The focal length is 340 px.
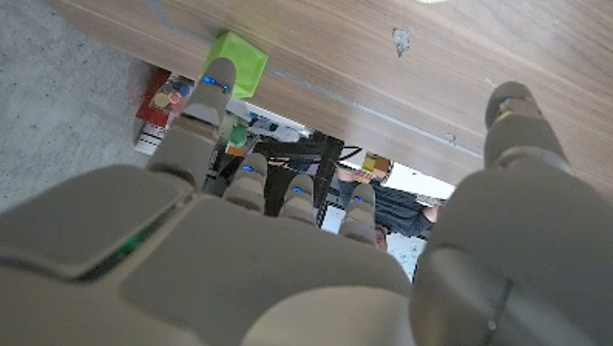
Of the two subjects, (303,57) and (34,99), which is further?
(34,99)

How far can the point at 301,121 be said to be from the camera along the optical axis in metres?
0.700

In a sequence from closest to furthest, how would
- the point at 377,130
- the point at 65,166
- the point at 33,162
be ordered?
the point at 377,130, the point at 33,162, the point at 65,166

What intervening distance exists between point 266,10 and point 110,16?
32.5 centimetres

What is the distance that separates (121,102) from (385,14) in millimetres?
893

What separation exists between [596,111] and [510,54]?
106mm

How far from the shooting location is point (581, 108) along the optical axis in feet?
0.873

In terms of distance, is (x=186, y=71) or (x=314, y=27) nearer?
(x=314, y=27)

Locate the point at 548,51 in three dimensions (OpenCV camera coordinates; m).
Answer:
(0.177, -0.081, 0.217)

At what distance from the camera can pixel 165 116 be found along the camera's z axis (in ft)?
3.415

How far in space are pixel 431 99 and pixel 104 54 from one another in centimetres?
74.2

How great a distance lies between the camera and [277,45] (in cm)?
39.9

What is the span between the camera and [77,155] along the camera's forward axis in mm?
884

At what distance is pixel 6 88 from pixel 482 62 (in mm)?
698

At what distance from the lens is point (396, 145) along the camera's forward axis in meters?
0.616

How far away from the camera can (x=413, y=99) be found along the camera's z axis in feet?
1.281

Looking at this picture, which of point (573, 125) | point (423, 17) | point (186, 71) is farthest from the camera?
point (186, 71)

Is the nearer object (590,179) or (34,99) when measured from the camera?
(590,179)

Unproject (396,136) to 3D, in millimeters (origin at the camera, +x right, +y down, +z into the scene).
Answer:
(154, -57, 560)

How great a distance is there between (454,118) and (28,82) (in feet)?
2.250

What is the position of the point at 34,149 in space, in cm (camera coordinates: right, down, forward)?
(-49.5, -4.7, 73.7)

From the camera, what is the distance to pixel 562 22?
187 millimetres

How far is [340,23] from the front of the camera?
29.9cm
